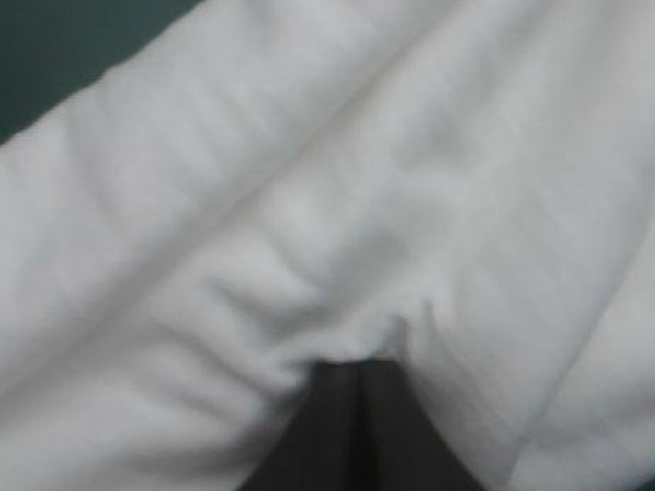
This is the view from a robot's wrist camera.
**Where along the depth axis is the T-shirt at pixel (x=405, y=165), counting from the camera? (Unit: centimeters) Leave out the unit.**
10.9

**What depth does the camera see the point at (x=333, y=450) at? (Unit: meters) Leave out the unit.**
0.088

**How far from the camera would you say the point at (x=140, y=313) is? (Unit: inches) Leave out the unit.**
4.5

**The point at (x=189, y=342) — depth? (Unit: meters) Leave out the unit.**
0.113

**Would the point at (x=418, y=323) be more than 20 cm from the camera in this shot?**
no

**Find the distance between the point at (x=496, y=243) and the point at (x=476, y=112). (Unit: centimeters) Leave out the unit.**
2.1

